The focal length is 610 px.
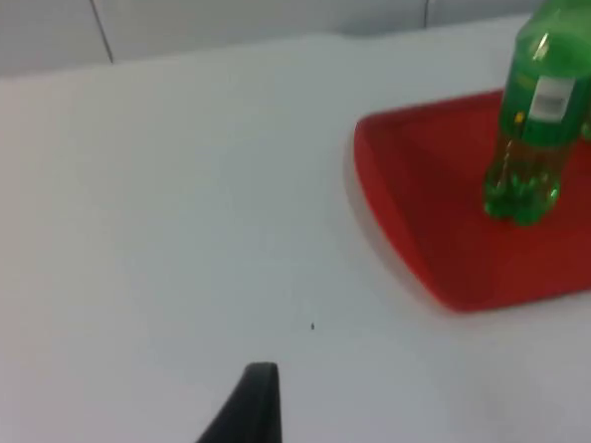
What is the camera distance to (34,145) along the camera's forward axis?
65.0 centimetres

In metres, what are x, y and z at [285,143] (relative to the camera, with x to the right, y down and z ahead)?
(-0.011, -0.080, 0.630)

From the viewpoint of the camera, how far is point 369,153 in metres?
0.580

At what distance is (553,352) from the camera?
1.464 feet

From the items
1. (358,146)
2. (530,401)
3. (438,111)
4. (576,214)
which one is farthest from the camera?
(438,111)

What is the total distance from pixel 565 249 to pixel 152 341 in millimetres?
345

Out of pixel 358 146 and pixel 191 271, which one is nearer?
pixel 191 271

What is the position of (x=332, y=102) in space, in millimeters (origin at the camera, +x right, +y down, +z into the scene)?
(41, -132, 678)

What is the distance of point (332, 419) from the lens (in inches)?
16.47

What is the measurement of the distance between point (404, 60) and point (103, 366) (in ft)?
1.594

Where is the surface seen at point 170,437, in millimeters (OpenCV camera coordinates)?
(-85, 147, 415)

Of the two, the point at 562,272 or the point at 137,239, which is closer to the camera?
the point at 562,272

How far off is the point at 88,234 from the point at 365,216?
25.2 cm

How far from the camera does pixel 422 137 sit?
24.51 inches

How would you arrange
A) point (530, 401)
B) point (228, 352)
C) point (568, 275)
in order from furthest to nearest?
point (568, 275) → point (228, 352) → point (530, 401)

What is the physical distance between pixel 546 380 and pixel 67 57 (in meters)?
0.626

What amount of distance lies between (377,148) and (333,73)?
0.517ft

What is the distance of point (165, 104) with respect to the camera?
69.1cm

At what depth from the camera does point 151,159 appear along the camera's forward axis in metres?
0.624

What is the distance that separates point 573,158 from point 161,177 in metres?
0.398

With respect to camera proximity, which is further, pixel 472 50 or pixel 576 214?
pixel 472 50

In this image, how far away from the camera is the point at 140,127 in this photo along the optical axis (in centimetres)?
66.2

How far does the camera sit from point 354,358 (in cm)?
45.1
